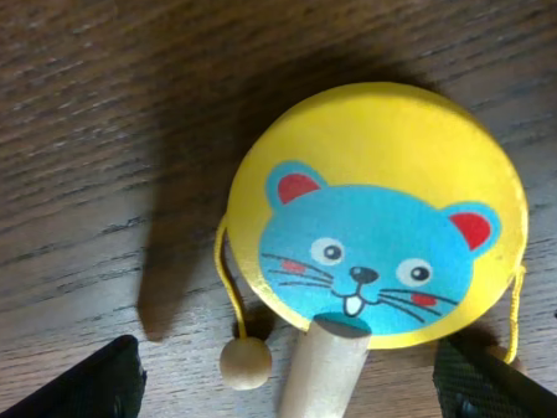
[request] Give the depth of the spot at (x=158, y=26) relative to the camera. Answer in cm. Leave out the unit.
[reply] 6.6
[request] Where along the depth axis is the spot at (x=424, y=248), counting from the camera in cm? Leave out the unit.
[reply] 6.9
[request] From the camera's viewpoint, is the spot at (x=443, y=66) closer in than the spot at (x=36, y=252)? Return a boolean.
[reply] true
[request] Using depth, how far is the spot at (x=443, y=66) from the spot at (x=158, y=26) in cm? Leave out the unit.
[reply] 4.7
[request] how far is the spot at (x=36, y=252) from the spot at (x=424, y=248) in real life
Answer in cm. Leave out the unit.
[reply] 8.3
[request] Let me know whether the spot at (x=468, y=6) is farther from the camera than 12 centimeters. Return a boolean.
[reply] false
